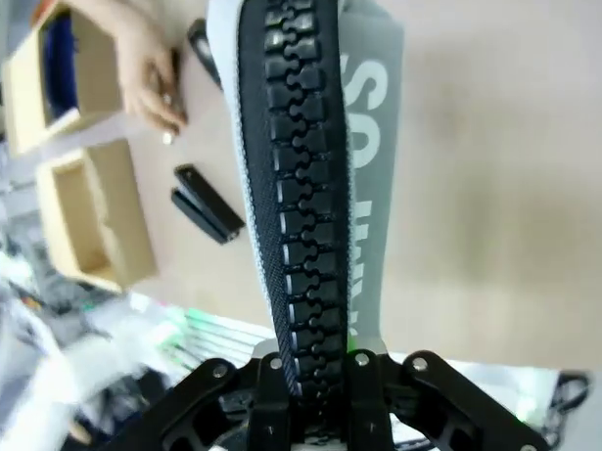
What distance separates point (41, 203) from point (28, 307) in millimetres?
1866

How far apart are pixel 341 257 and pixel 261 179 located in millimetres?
25

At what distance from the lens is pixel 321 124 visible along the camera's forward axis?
0.228 ft

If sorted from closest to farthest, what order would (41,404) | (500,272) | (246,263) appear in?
(500,272), (246,263), (41,404)

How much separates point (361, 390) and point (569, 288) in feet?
0.970

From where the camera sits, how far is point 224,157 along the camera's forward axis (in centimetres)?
44.1

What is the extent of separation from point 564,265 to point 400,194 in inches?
6.92

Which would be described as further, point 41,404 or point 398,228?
point 41,404

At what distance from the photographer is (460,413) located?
8.0 cm

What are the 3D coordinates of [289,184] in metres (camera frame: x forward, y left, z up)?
(0.073, 0.002, 0.008)

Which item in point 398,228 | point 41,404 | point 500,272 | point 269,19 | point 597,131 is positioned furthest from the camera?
point 41,404

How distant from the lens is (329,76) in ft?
0.218

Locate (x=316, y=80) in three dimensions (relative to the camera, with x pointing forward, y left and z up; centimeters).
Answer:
(6.6, -0.3, 2.8)

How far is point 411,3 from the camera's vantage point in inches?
10.67

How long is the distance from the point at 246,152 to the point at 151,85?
1.373ft

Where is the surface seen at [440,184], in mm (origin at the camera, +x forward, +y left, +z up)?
(313, -130, 38)

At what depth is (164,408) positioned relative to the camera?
0.087 metres

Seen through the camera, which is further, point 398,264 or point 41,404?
point 41,404

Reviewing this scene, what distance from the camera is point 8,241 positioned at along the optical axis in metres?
1.879

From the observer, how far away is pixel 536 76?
9.29 inches

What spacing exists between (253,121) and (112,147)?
21.27 inches

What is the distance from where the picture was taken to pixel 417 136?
1.019ft

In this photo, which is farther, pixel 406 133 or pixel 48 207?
pixel 48 207
